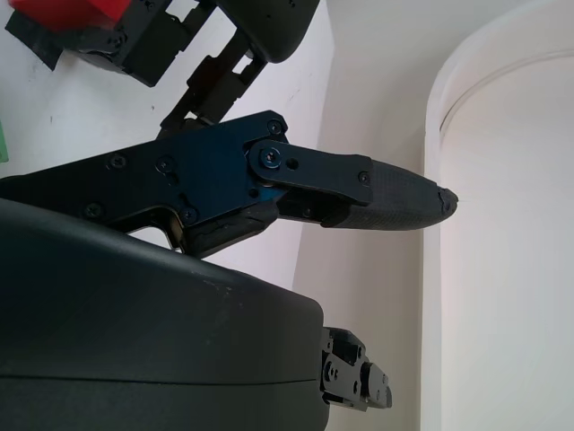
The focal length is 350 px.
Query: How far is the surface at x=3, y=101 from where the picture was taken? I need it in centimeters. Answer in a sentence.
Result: From the lens, the surface at x=3, y=101 is about 18.3 centimeters away.
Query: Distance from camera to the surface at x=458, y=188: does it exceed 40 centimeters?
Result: Yes.
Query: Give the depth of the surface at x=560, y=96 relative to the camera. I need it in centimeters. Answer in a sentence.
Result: The distance between the lens and the surface at x=560, y=96 is 75.0 centimeters.
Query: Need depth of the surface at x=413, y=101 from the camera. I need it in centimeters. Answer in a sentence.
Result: The z-distance from the camera to the surface at x=413, y=101 is 85.3 centimeters.
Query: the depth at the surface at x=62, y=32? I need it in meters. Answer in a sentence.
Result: Measured from the camera, the surface at x=62, y=32 is 0.202 meters away.
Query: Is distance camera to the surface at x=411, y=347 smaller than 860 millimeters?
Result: Yes.
